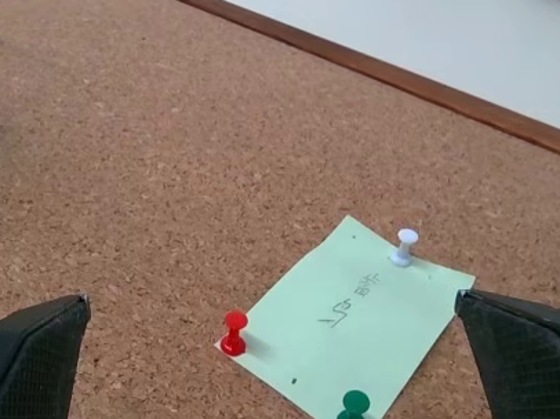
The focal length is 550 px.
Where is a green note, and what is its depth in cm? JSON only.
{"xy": [352, 327], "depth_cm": 16.4}
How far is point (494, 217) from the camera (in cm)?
20.4
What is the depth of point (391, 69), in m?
0.281
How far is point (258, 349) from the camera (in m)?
0.159
